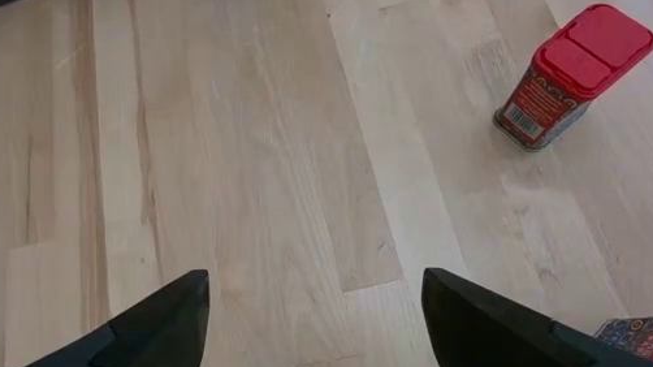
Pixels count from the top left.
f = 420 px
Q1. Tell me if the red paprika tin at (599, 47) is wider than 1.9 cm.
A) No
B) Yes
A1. B)

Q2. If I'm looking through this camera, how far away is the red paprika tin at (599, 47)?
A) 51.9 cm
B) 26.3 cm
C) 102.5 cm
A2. B)

